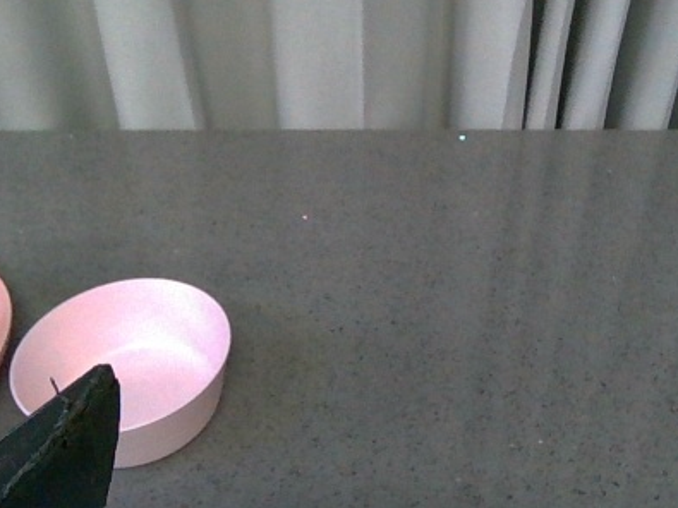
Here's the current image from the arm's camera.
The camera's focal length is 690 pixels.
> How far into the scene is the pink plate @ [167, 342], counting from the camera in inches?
17.1
